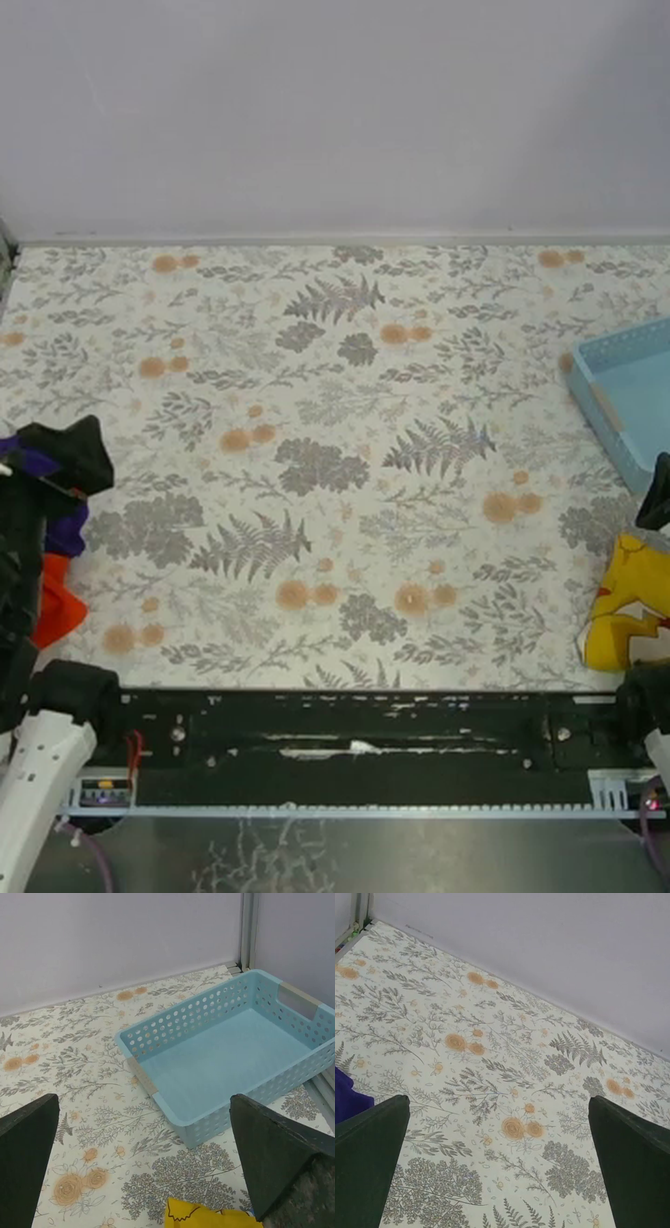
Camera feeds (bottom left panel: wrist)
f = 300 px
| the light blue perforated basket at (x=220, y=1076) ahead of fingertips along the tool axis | 221 mm. |
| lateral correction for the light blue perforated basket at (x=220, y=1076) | Right. |
